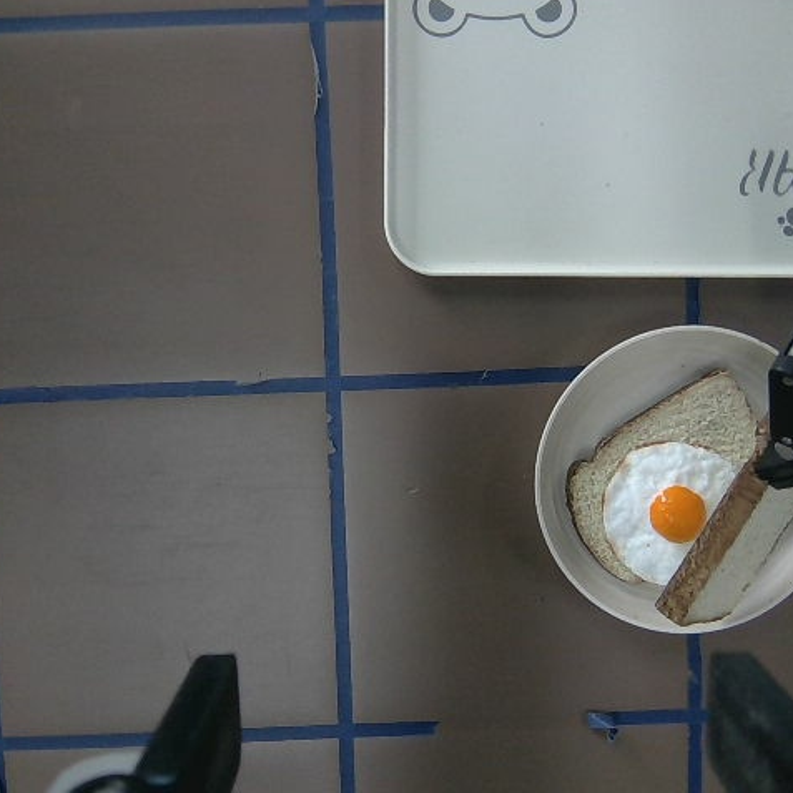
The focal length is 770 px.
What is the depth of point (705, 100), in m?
0.50
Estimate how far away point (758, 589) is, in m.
0.50
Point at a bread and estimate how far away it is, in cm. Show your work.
Position in the image: (752, 517)
Edges: (710, 517), (770, 552)
Span in the image = √((770 - 710)² + (552 - 517)²) = 69 px
Physical span ≈ 3.9 cm
Distance from the camera = focal length × physical span / span in the image = 770 × 3.9 / 69 = 43.5 cm
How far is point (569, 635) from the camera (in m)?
0.52
